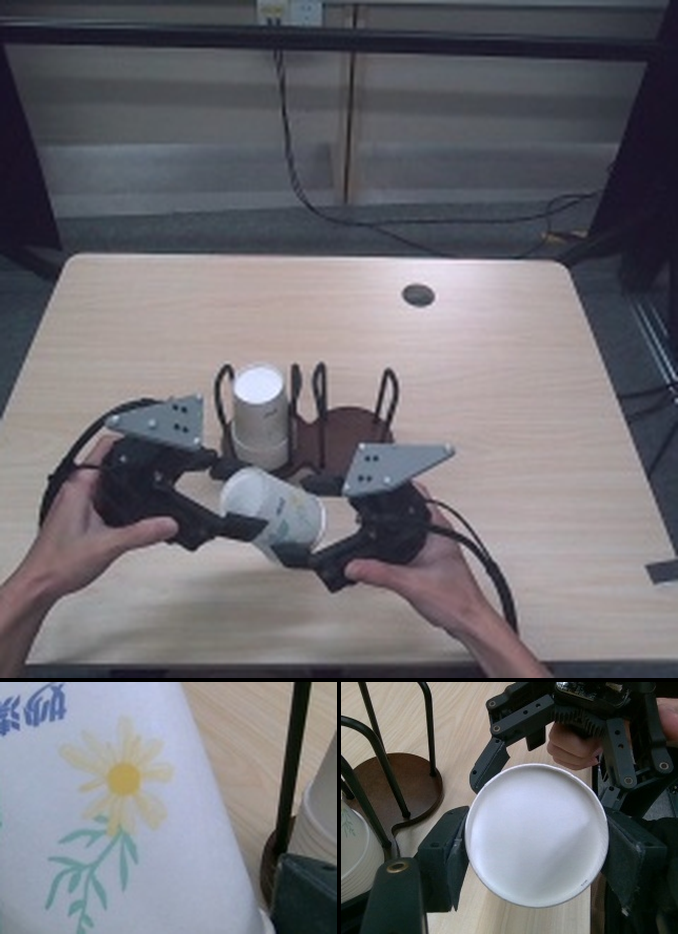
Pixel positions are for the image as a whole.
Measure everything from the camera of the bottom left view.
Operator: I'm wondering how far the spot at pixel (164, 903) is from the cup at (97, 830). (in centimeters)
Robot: 1.8 centimeters.
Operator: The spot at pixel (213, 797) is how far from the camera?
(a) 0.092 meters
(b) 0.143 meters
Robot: a
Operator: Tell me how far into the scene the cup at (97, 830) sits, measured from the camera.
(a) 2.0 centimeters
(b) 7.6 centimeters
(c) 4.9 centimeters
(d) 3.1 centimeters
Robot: b
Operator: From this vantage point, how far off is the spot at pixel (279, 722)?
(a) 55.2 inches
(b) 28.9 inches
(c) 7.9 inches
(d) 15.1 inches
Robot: d
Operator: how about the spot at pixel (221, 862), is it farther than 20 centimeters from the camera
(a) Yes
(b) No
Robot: b
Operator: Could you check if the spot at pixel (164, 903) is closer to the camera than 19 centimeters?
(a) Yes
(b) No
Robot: a
